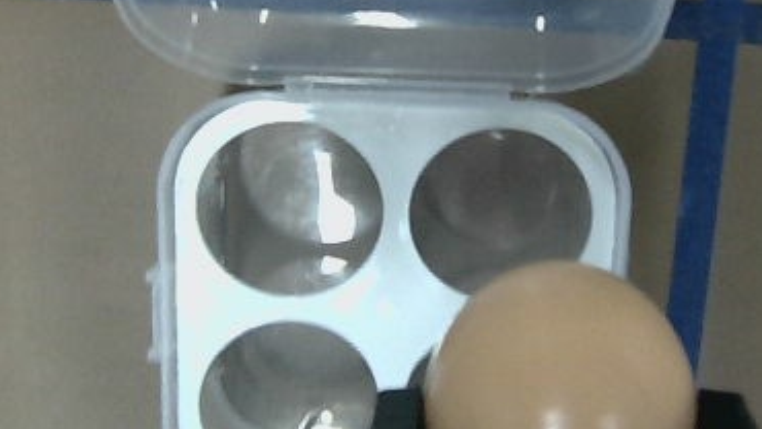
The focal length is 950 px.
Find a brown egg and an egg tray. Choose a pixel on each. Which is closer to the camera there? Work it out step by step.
Brown egg: pixel (563, 401), depth ≈ 13.5 cm
Egg tray: pixel (332, 221), depth ≈ 21.8 cm
Depths: 13.5 < 21.8
Closer to the camera: brown egg
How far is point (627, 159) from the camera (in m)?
0.232
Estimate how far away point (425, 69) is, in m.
0.207
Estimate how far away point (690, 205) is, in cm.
23.4
